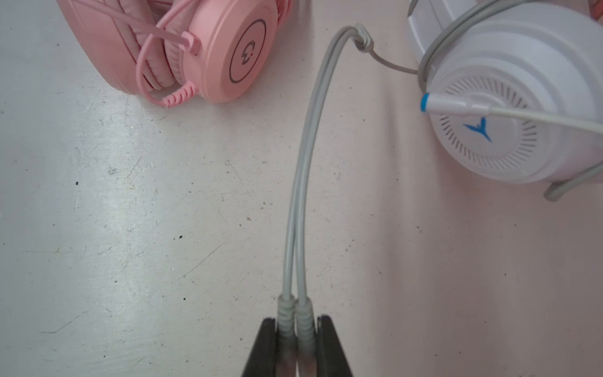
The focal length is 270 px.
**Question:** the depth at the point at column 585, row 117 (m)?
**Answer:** 0.12m

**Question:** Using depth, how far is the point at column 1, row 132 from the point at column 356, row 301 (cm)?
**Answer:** 35cm

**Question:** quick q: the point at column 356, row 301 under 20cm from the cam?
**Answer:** No

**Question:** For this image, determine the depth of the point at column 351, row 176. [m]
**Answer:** 0.29m

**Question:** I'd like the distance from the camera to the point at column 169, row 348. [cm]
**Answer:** 25cm

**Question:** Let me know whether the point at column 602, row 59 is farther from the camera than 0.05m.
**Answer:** Yes

